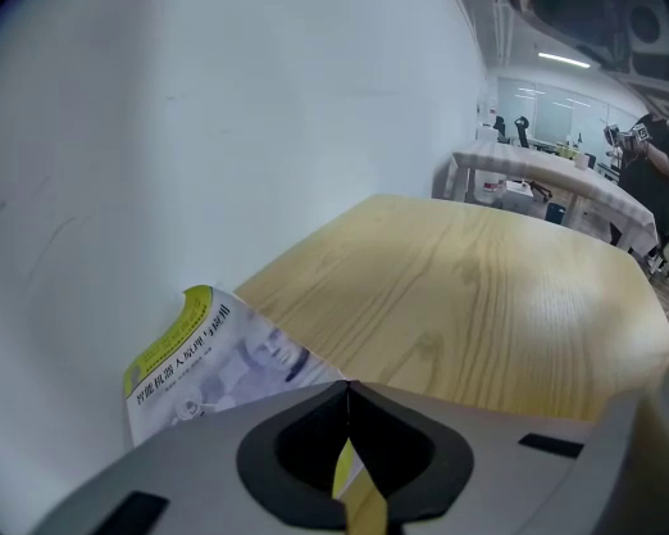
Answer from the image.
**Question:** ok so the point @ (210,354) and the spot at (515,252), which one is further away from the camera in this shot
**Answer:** spot at (515,252)

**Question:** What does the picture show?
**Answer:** A gripper at the edge of a light wooden table beside a white wall, with a printed magazine or leaflet near the wall and an office-like room behind.

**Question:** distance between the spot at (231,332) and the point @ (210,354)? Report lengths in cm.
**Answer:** 3.2

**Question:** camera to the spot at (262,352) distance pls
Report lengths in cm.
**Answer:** 16.4

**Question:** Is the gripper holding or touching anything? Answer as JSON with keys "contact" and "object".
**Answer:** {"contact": true, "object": "printed magazine or leaflet"}

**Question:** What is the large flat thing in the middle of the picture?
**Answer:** a light wooden tabletop

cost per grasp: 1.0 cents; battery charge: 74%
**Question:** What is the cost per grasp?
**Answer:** 1.0 cents

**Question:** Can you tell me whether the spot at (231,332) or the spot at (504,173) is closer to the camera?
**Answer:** spot at (231,332)

